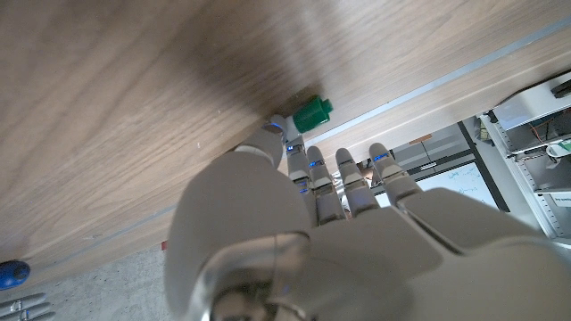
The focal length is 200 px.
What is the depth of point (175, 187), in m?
0.224
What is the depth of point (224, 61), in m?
0.092
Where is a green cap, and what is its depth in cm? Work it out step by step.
Pixel: (312, 115)
Endpoints: (294, 122), (330, 104)
Size in pixels = sqrt((330 - 294)^2 + (122 - 104)^2) = 40 px
Real size: about 2.7 cm
Distance = focal length * real size / size in pixels = 200 * 2.7 / 40 = 13.5 cm
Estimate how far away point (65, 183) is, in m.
0.143
